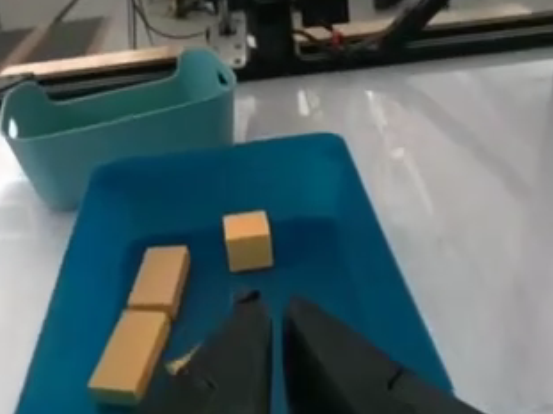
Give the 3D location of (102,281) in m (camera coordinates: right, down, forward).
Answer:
(-0.120, 0.051, 0.385)

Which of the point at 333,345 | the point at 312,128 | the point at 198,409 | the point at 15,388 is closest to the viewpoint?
the point at 198,409

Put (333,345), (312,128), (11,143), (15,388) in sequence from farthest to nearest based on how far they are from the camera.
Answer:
1. (312,128)
2. (11,143)
3. (15,388)
4. (333,345)

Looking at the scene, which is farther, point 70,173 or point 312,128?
point 312,128

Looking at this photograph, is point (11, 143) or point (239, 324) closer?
point (239, 324)

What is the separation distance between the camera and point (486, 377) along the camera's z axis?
1.067 feet

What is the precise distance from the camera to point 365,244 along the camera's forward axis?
370 mm

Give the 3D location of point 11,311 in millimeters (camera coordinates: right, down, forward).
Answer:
(-190, 75, 395)

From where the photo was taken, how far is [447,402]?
0.220 ft

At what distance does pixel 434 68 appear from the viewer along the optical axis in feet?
2.26

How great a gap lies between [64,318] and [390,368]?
277mm

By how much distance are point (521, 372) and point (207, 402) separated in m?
0.31

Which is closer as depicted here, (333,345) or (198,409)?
(198,409)

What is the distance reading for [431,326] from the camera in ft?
1.18

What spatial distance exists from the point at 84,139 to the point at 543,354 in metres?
0.36

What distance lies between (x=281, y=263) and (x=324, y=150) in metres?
0.09

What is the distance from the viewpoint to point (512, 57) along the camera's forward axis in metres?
0.70

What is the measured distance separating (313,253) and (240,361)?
1.153 feet

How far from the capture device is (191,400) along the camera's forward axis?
64 millimetres

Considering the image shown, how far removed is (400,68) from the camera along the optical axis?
69.7cm

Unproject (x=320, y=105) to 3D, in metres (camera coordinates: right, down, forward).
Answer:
(0.046, -0.109, 0.634)

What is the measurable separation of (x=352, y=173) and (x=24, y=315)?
0.25m

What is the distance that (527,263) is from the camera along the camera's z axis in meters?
0.40
